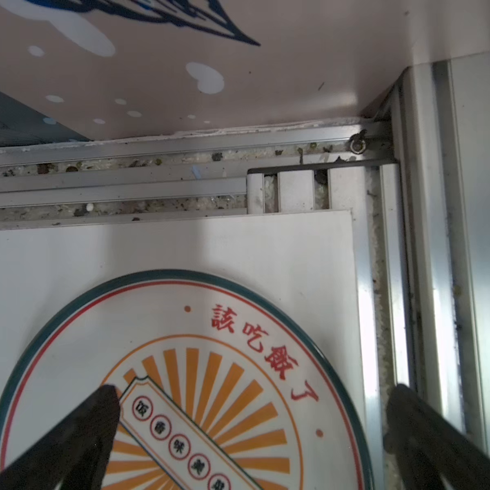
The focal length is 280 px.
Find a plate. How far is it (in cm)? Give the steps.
Location: (239, 412)
Opposite edges: (8, 379), (339, 379)
Size in the image = 339 - 8 = 331 px
Physical size ≈ 17.1 cm
Depth = focal length * physical size / size in the image = 280 * 17.1 / 331 = 14.5 cm
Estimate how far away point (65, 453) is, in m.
0.069
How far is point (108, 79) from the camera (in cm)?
14.1
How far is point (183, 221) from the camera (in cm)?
14.9
